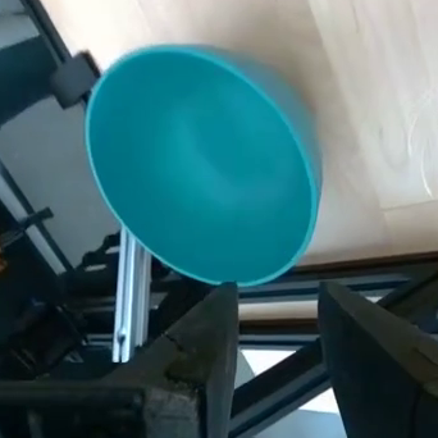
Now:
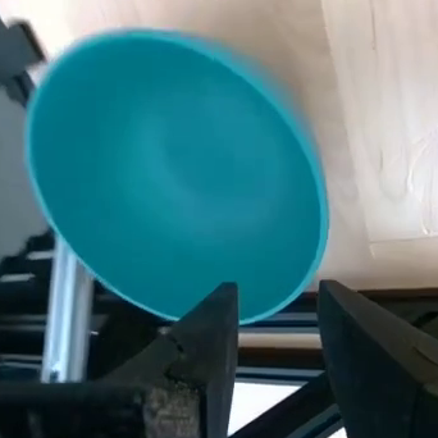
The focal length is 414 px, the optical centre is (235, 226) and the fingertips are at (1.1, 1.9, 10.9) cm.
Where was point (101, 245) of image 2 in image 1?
[154, 226]
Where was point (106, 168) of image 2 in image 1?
[154, 163]
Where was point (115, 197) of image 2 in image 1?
[163, 187]
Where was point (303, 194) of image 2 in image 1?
[299, 176]
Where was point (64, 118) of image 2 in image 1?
[115, 122]
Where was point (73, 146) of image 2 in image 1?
[125, 146]
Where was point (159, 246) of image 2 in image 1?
[200, 226]
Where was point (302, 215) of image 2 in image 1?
[301, 195]
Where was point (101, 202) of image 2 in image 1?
[152, 192]
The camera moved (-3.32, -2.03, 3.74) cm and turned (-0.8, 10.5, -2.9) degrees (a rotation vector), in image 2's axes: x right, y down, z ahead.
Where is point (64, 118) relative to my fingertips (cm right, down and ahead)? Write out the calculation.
Match in image 1: (115, 122)
Lens distortion: small
Without the rotation = (115, 122) rotated by (0.8, -10.5, 2.9) degrees = (33, 99)
Disparity in x = 33 − 64 = -31 px
Pixels from centre = 33 − 235 = -202 px
Depth = (focal length × move right − pixels from centre × move ahead) / disparity = (414 × (-3.32) − (-202) × 3.74) / (-31) = (-1374.48 − (-755.48)) / (-31) = -619 / (-31) = 20.0 cm
Right of the camera = (x − centre x) × depth / focal length = (64 − 235) × 20.0 / 414 = -8.3 cm
Down from the camera = (y − centre y) × depth / focal length = (118 − 226) × 20.0 / 414 = -5.2 cm
Offset = (right, down, depth) − fingertips = (-8.3, -5.2, 20.0) − (1.1, 1.9, 10.9) = (-9.4, -7.1, 9.1) cm
Between the fingers? no
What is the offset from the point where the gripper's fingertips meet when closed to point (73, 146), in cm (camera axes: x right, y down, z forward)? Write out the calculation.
Match in image 1: (125, 146)
Lens distortion: small
Without the rotation = (125, 146) rotated by (0.8, -10.5, 2.9) degrees = (43, 126)
Disparity in x = 43 − 73 = -30 px
Pixels from centre = 43 − 235 = -192 px
Depth = (focal length × move right − pixels from centre × move ahead) / disparity = (414 × (-3.32) − (-192) × 3.74) / (-30) = (-1374.48 − (-718.08)) / (-30) = -656.4 / (-30) = 21.9 cm
Right of the camera = (x − centre x) × depth / focal length = (73 − 235) × 21.9 / 414 = -8.6 cm
Down from the camera = (y − centre y) × depth / focal length = (146 − 226) × 21.9 / 414 = -4.2 cm
Offset = (right, down, depth) − fingertips = (-8.6, -4.2, 21.9) − (1.1, 1.9, 10.9) = (-9.7, -6.1, 11.0) cm
Between the fingers? no
